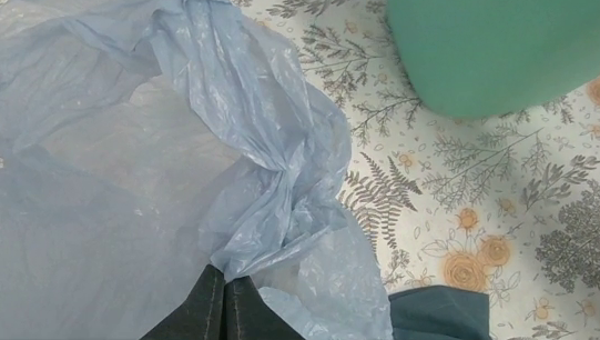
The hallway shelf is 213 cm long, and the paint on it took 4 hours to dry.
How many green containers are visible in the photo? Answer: There is one green container.
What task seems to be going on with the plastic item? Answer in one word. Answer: Bagging
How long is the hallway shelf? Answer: The hallway shelf is 213 cm long.
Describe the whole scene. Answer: A dark gripper at the bottom edge is at a crumpled, pale blue translucent plastic bag. The bag lies on a light surface printed with ferns, leafy sprigs and orange flowers. Part of a smooth green container shows at the top right, and a dark flat piece of something is near the bottom.
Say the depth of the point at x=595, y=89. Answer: 577 millimeters
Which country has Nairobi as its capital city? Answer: Kenya
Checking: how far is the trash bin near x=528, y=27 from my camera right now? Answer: 374 millimeters
